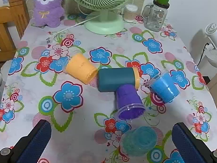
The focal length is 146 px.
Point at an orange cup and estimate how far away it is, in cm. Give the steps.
Location: (81, 68)
Edge pixels: (76, 78), (87, 59)
Size in pixels = √((87 - 76)² + (78 - 59)²) = 22 px
True size ≈ 6.1 cm
Distance = focal length × true size / size in pixels = 146 × 6.1 / 22 = 40.5 cm
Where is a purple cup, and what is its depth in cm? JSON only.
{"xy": [129, 103], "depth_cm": 32.2}
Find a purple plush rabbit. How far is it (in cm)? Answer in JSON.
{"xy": [48, 1], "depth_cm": 47.3}
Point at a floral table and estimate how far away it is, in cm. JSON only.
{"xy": [85, 151], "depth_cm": 31.1}
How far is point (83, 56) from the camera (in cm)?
39.9
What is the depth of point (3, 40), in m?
0.616
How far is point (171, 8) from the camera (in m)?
0.675
